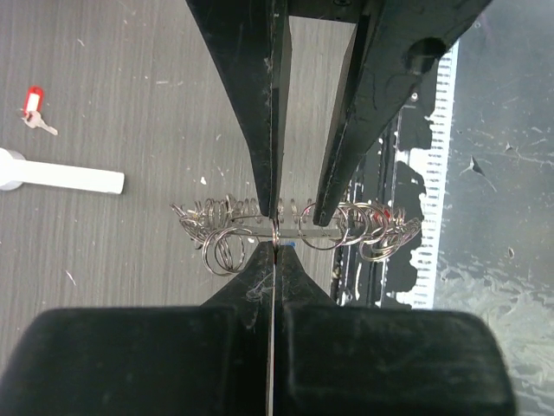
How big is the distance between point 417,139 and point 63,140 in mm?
501

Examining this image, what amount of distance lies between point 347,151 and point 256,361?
0.222ft

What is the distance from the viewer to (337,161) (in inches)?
4.22

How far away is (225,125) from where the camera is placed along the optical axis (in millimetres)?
473

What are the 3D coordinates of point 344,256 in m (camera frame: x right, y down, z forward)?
(0.092, 0.063, 0.461)

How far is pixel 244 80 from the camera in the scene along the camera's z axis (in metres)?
0.088

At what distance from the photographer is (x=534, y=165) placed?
442mm

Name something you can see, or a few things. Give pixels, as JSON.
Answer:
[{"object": "keyring", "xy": [346, 232]}]

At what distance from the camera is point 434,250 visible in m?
0.451

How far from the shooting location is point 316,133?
0.464 m

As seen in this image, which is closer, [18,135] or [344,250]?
[344,250]

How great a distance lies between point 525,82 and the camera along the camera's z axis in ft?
1.455

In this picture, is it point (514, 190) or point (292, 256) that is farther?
point (514, 190)

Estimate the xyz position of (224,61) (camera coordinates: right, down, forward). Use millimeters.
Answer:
(-13, -37, 84)

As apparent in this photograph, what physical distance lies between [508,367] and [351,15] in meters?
0.513

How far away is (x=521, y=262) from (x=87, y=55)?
666 mm

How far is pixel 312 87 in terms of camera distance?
18.32 inches
